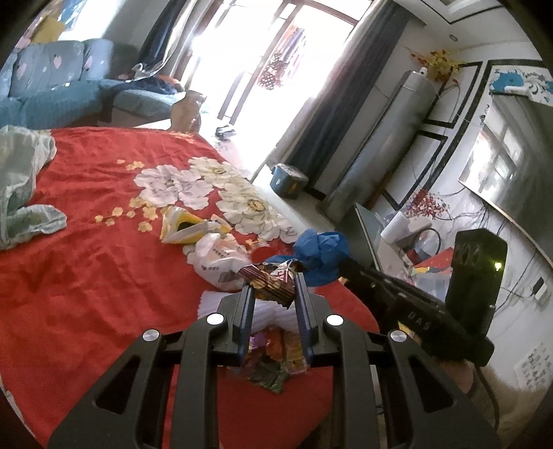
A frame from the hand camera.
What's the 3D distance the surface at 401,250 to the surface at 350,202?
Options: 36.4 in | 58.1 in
36.4 in

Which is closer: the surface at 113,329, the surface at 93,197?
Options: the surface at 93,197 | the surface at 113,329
the surface at 113,329

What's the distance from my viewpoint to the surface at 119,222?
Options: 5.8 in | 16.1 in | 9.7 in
9.7 in

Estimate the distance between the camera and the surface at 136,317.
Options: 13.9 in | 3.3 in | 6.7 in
6.7 in

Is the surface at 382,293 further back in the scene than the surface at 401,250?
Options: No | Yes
No

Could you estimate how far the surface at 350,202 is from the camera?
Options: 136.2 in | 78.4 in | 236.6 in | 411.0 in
78.4 in

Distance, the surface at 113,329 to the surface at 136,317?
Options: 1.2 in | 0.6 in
1.2 in

